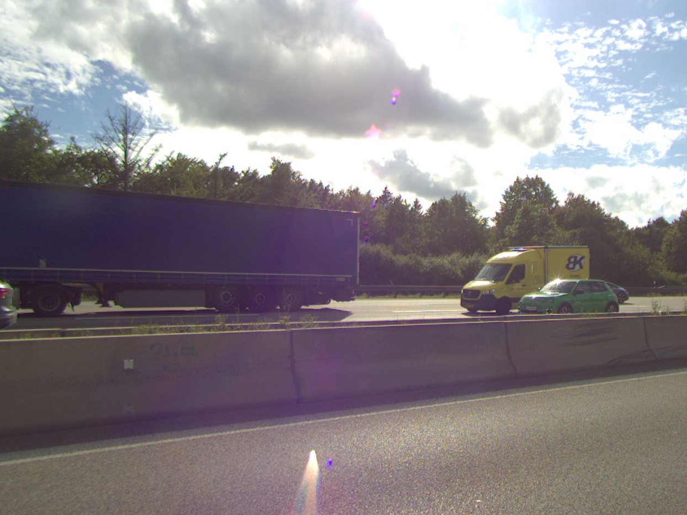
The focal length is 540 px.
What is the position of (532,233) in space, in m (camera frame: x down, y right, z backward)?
(-2.26, 18.13, -51.51)

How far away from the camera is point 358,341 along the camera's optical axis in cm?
687

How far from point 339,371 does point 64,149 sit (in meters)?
49.6

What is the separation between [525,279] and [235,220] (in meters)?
12.1

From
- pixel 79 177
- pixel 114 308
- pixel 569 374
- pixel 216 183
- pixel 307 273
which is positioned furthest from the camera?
pixel 216 183

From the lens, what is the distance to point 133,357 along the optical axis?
5.59m

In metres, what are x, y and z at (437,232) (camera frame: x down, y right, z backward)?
(-3.44, 13.56, -77.08)

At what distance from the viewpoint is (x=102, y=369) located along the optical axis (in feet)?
17.6

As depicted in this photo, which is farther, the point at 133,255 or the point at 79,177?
the point at 79,177

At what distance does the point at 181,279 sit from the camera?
1937 centimetres

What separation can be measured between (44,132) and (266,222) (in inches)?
1321

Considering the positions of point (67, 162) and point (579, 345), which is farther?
point (67, 162)

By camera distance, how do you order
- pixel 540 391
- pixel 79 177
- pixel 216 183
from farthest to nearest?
pixel 216 183, pixel 79 177, pixel 540 391

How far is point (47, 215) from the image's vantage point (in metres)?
17.1

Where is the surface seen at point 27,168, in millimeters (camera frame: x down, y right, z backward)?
(-7254, -26892, -47033)

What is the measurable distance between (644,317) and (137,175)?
49.0 metres

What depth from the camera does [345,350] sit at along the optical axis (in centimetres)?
679

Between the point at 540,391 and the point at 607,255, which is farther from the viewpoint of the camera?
the point at 607,255

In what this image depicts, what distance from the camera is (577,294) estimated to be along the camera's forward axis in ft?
61.0

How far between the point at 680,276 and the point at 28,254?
6417 centimetres

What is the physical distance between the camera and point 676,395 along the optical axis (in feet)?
22.0

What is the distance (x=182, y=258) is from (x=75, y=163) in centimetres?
3296

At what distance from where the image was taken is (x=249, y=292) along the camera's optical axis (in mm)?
20402
